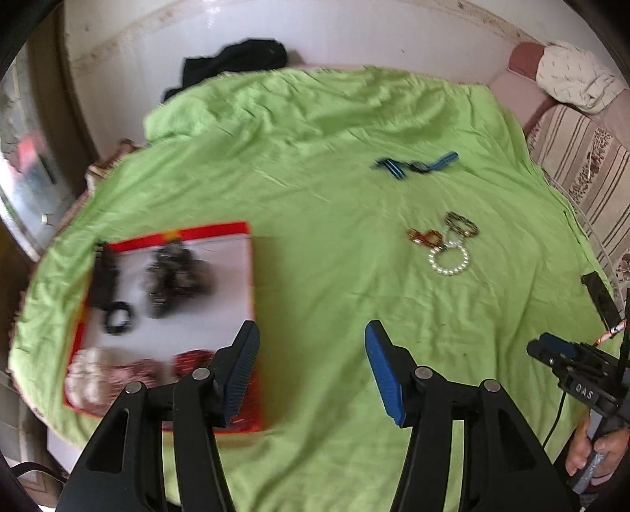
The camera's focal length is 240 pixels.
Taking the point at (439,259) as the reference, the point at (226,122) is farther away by 6.9 inches.
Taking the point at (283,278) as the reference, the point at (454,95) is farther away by 6.5 inches.
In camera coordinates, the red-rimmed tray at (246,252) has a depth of 12.6 inches.
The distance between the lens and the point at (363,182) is 16.6 inches.
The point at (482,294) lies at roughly 10.8 inches from the camera.
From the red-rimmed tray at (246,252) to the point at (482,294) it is 13.2 inches.
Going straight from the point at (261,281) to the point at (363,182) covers 10.4 inches.
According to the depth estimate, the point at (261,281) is 11.6 inches from the camera.
